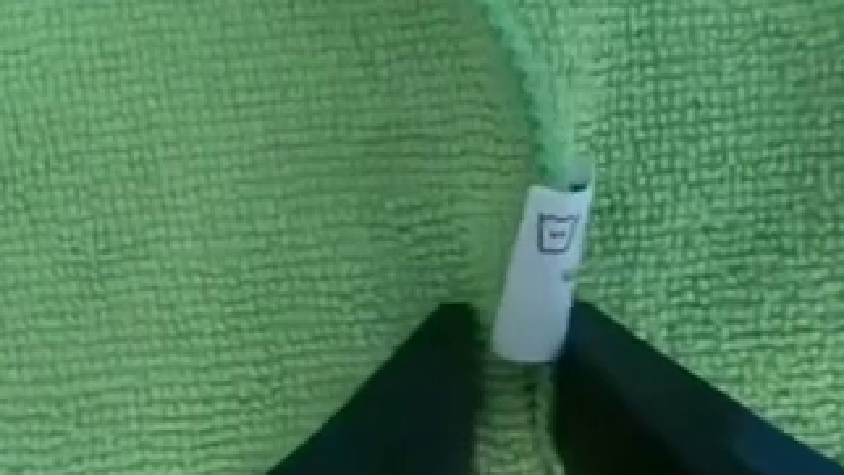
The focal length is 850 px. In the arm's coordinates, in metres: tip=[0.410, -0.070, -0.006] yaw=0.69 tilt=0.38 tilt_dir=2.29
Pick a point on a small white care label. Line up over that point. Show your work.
Small white care label: at (551, 266)
Where the gripper would land: (512, 339)
Offset right in the image ≈ 0.003 m
Offset up in the image ≈ 0.011 m
Image right, in the arm's axes = (cos(yaw), sin(yaw)) = (cos(0.69), sin(0.69)) = (0.771, 0.637)
Image up, in the arm's axes = (-sin(yaw), cos(yaw)) = (-0.637, 0.771)
Move = offset right × image right + offset up × image up = 0.003 × (0.771, 0.637) + 0.011 × (-0.637, 0.771) = (-0.005, 0.010) m
New position = tip + move = (0.410, -0.070) + (-0.005, 0.010) = (0.405, -0.060) m
Distance to move = √((-0.005)² + 0.010²) = 0.011 m
Already lined up (within 0.02 m)? 0.011 < 0.02, so yes
